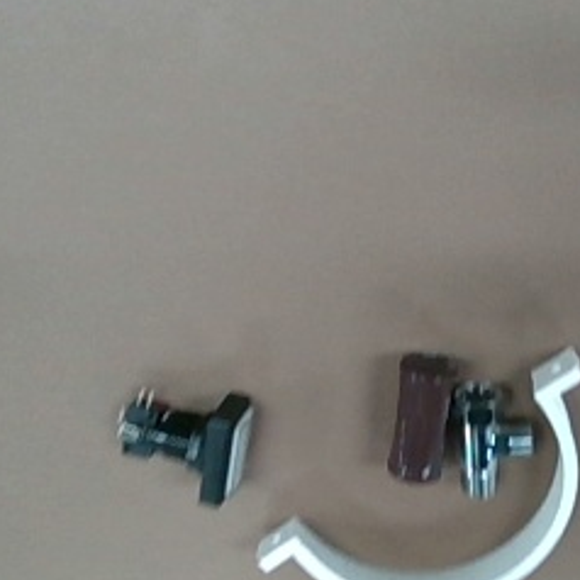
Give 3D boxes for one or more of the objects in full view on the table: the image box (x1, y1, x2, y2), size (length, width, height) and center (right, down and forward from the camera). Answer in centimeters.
- brown cylinder: [387, 353, 461, 483], [6.1, 2.8, 2.6], [6.5, 6.3, 46.9] cm
- metal pipe fitting: [453, 383, 534, 500], [6.1, 3.6, 2.2], [10.2, 7.4, 47.1] cm

